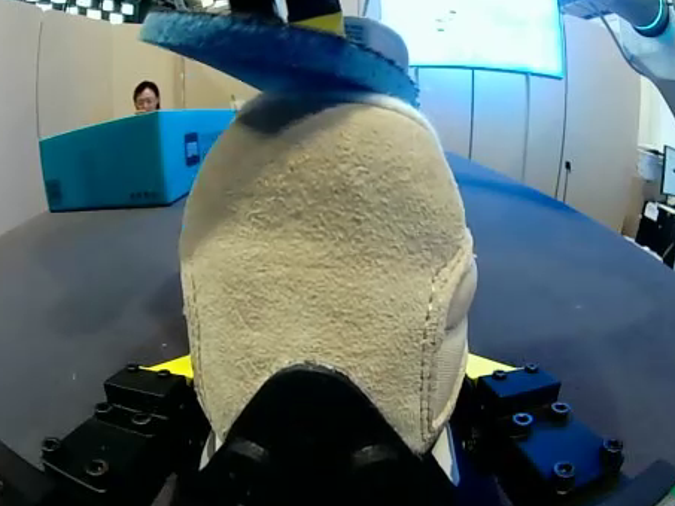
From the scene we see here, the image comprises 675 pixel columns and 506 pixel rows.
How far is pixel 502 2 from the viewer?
3.550ft

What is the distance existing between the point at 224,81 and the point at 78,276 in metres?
2.63

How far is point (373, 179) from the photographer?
0.06 meters

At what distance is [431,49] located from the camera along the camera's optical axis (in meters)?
1.43

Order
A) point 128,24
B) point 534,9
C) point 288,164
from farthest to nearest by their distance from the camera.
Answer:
point 128,24, point 534,9, point 288,164

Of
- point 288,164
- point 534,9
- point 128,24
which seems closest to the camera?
point 288,164

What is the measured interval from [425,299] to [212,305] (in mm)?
47

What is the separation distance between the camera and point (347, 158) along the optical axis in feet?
0.20

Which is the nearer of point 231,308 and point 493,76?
point 231,308

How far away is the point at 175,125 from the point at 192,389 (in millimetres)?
452

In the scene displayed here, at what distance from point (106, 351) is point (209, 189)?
15.0 cm

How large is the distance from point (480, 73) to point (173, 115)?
2116 millimetres

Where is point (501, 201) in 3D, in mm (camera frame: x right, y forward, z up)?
(254, 436, 76)

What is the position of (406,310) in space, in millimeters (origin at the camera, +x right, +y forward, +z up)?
(14, 63, -12)

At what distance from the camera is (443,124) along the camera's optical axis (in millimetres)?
2011

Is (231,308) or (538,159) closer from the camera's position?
(231,308)

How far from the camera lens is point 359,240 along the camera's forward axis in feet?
0.20

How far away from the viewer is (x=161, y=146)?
379mm

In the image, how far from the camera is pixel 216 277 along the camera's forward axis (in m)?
0.07

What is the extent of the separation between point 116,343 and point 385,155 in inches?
7.29

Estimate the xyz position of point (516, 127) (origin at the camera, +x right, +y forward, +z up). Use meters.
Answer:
(1.266, 1.831, 0.863)

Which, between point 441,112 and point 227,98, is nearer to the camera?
point 441,112

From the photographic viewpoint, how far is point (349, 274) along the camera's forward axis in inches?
2.46
